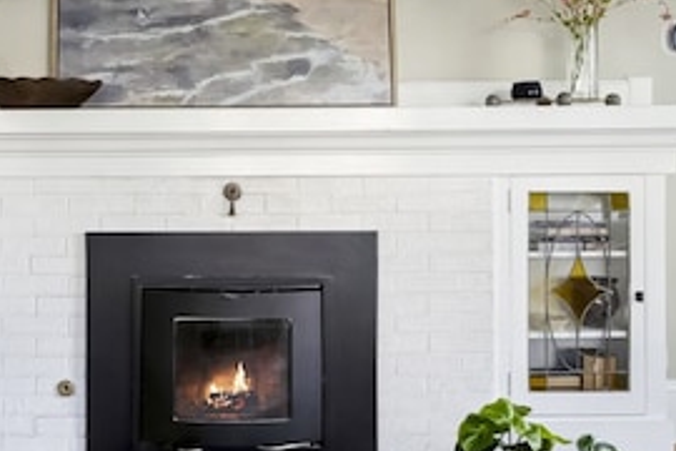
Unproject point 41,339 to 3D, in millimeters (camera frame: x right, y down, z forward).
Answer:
(-966, 372, 2915)

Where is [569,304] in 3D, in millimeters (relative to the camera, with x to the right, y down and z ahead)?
(765, 263, 3266)

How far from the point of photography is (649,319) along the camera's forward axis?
324cm

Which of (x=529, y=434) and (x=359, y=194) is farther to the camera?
(x=359, y=194)

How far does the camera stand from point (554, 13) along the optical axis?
3.39 meters

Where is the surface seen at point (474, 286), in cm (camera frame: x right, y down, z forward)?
(43, 20, 312)

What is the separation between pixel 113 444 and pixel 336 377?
2.47 feet

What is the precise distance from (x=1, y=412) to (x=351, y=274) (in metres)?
1.23

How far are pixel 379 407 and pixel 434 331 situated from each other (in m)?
0.30

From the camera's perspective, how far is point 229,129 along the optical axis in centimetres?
288

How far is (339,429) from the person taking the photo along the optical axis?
3032 millimetres

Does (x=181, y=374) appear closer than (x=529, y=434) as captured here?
No

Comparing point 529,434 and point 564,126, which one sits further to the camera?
point 564,126

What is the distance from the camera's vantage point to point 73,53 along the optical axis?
3112 mm

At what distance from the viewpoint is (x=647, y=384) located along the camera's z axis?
3.24 m

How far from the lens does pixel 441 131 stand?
3.01 meters

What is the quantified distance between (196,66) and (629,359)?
1.76 m

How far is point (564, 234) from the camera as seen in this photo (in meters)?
3.24

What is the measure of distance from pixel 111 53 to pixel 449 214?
1276 millimetres

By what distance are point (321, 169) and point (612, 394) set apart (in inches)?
48.1

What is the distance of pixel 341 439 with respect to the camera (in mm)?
3034
